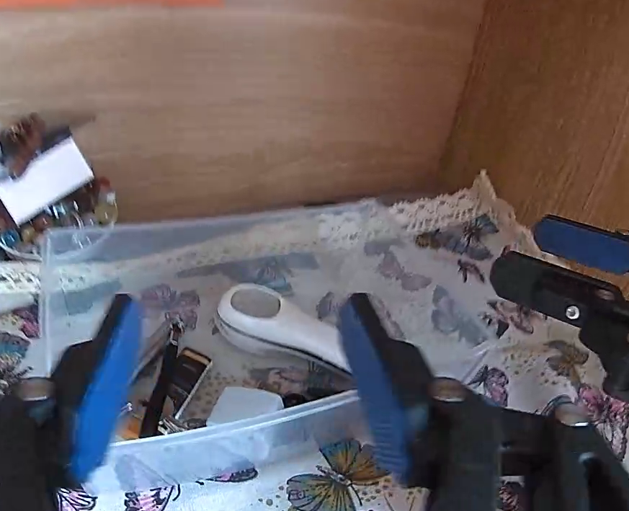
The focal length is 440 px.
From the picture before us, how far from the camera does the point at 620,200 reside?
13.71 inches

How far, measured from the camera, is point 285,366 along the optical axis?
1.003ft

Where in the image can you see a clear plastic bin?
[169, 242]

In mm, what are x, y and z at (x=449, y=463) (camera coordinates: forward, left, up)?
(66, -23, -35)

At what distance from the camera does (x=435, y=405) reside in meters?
0.08

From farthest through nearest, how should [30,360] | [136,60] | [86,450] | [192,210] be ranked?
1. [192,210]
2. [136,60]
3. [30,360]
4. [86,450]

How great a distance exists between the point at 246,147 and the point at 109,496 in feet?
1.09

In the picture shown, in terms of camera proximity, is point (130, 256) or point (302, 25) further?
point (302, 25)

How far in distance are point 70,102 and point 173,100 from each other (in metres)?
0.09

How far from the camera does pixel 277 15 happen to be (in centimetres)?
34.6

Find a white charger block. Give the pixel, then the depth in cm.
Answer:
[242, 408], 23.9 cm

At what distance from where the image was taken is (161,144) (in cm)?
37.5

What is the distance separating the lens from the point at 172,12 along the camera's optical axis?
303 millimetres

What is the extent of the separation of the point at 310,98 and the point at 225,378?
0.28 metres

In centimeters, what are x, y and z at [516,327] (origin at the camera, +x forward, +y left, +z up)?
(39.0, -19.4, -7.3)

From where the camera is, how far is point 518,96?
43.0 centimetres

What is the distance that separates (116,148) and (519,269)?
0.34 m

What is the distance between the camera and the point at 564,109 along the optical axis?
0.38 meters

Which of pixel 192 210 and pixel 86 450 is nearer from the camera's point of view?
pixel 86 450
